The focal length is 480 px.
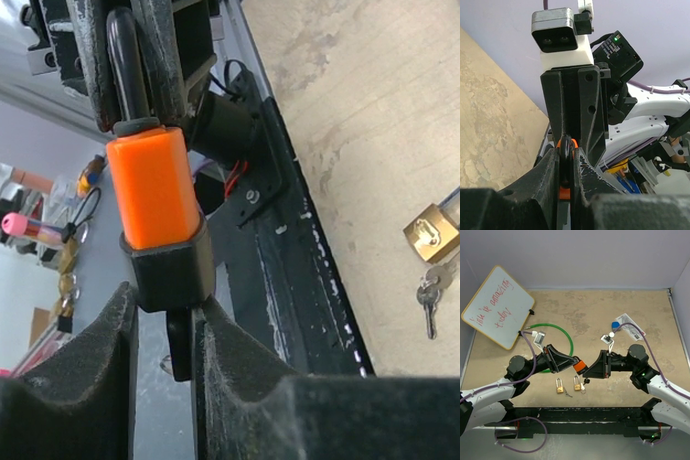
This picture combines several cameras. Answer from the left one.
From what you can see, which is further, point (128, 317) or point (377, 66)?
point (377, 66)

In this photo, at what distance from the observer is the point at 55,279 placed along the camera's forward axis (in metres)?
3.04

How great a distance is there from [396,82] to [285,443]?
1.297 feet

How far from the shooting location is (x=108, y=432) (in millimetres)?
64

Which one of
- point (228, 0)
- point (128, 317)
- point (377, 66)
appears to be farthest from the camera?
point (228, 0)

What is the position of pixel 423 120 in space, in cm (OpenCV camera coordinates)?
(13.5, -7.7, 36.0)

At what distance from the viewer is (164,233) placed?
11.1cm

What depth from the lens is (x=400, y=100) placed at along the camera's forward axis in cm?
38.3

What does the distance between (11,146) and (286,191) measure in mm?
712

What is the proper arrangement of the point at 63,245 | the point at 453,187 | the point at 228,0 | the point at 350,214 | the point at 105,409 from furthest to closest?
the point at 63,245
the point at 228,0
the point at 350,214
the point at 453,187
the point at 105,409

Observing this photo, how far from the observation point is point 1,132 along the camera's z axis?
2.978 ft

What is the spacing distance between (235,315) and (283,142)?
173 millimetres

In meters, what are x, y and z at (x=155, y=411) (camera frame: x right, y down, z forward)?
(-0.081, 0.195, 0.506)

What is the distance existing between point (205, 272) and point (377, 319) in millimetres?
250

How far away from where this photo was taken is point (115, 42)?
110 mm

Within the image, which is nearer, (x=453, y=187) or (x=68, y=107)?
(x=453, y=187)

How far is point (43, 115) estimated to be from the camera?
0.73 metres

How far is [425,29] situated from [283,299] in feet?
0.77

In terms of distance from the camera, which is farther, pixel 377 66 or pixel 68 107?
pixel 68 107

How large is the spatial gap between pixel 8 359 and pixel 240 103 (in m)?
2.55

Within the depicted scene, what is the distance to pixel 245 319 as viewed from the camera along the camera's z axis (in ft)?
1.43

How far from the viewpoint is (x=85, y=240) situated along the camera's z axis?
0.86 meters

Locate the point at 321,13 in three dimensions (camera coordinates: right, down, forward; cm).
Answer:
(9.0, -22.0, 50.2)
